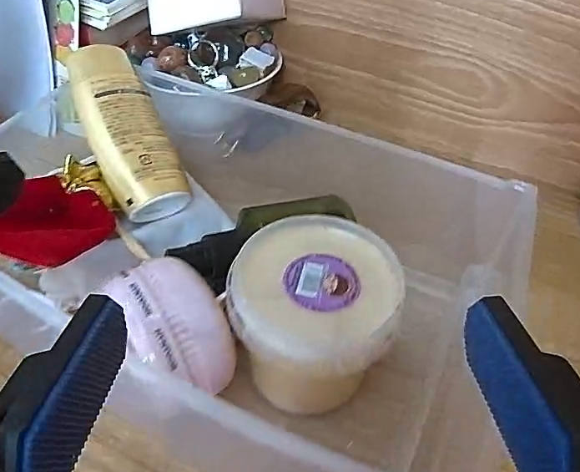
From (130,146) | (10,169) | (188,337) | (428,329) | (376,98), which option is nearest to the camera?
(10,169)

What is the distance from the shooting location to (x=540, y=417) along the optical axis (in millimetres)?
75

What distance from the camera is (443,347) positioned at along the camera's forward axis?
255mm

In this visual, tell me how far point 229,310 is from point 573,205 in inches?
11.27

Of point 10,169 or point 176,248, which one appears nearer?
point 10,169

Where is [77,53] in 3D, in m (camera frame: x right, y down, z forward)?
(-0.117, -0.097, 0.252)

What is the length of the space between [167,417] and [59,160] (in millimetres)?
175

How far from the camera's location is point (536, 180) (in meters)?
0.362

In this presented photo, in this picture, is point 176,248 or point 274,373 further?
point 176,248

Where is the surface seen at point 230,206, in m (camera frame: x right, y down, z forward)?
(-0.037, -0.018, 0.317)

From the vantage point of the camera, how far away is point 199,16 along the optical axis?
306 mm

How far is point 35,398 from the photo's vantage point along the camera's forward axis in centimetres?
7.5

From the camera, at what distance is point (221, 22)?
1.035 feet

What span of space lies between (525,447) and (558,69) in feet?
1.008

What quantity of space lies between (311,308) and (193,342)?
44mm

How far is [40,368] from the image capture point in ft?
0.272

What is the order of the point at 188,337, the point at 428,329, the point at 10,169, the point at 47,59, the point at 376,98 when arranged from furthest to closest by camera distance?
the point at 376,98 → the point at 47,59 → the point at 428,329 → the point at 188,337 → the point at 10,169

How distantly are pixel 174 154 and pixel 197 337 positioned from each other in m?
0.113

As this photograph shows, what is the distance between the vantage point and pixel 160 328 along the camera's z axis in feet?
0.580

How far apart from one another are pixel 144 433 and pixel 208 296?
75 mm

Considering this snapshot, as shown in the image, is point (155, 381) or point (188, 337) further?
point (188, 337)

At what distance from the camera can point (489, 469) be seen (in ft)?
0.435

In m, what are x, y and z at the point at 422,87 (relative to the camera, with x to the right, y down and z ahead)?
(0.097, -0.107, 0.355)
